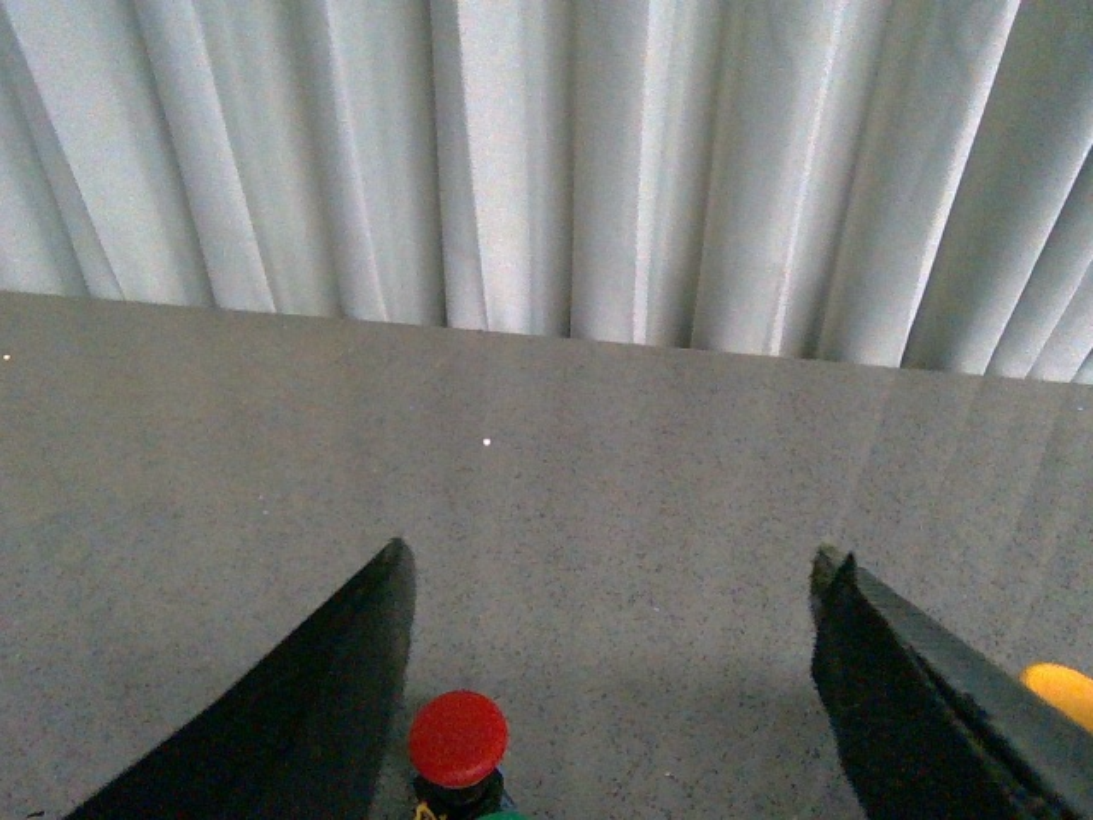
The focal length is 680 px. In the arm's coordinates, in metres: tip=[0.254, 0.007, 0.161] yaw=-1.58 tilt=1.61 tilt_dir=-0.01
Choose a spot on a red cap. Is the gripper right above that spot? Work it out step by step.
Red cap: pixel (461, 730)
Where the gripper would land: below the picture
Error right in the picture ≈ -0.035 m
Error up in the picture ≈ 0.093 m
Picture right, in the arm's axes = (cos(yaw), sin(yaw)) = (cos(-1.58), sin(-1.58)) = (-0.009, -1.000)
Picture up, in the arm's axes = (-sin(yaw), cos(yaw)) = (1.000, -0.009)
Move = error right * picture right + error up * picture up = -0.035 * (-0.009, -1.000) + 0.093 * (1.000, -0.009) = (0.093, 0.034) m
Goal = tip + move = (0.254, 0.007) + (0.093, 0.034) = (0.347, 0.041) m
Length of the move = sqrt(0.093^2 + 0.034^2) = 0.099 m
Lined up (within 0.02 m)? 0.099 >= 0.02, so no
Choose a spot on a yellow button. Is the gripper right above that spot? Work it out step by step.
Yellow button: pixel (1064, 687)
Where the gripper would land: below the picture
Error right in the picture ≈ 0.209 m
Error up in the picture ≈ 0.114 m
Picture right, in the arm's axes = (cos(yaw), sin(yaw)) = (cos(-1.58), sin(-1.58)) = (-0.009, -1.000)
Picture up, in the arm's axes = (-sin(yaw), cos(yaw)) = (1.000, -0.009)
Move = error right * picture right + error up * picture up = 0.209 * (-0.009, -1.000) + 0.114 * (1.000, -0.009) = (0.112, -0.210) m
Goal = tip + move = (0.254, 0.007) + (0.112, -0.210) = (0.366, -0.203) m
Length of the move = sqrt(0.112^2 + (-0.210)^2) = 0.238 m
Lined up (within 0.02 m)? 0.238 >= 0.02, so no
